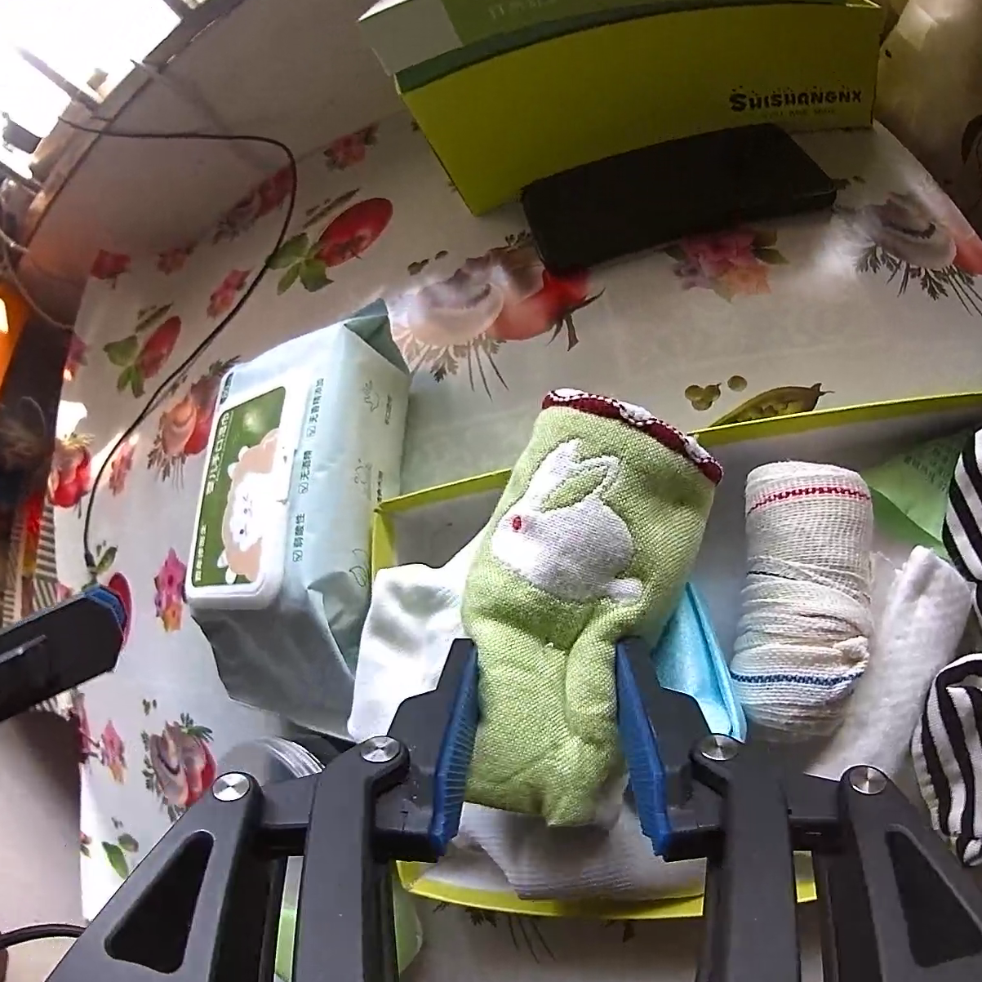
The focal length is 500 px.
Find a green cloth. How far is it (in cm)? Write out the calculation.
Position in the image: (586, 555)
Opposite edges: (469, 574), (655, 639)
Size in the image = sqrt((655 - 469)**2 + (639 - 574)**2) = 197 px
Real size ~ 4.9 cm
Distance from the camera = focal length * real size / size in the image = 500 * 4.9 / 197 = 12.4 cm
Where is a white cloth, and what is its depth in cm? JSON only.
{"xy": [922, 618], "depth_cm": 11.4}
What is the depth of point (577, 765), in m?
0.108
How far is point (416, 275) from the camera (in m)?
0.259
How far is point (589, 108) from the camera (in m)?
0.195
